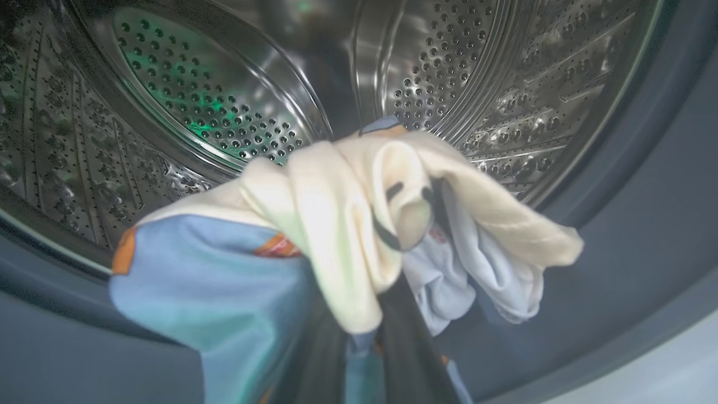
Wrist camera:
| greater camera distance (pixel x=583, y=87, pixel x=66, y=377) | Pixel x=583, y=87 |
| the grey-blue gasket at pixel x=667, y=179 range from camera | 0.112 m |
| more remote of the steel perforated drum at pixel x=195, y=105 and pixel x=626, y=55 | The steel perforated drum at pixel x=195, y=105 |
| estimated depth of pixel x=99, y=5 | 0.312 m |
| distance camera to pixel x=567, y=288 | 0.144 m |
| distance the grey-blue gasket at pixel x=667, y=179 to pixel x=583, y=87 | 0.206 m |
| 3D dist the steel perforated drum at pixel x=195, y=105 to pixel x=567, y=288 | 0.449 m |
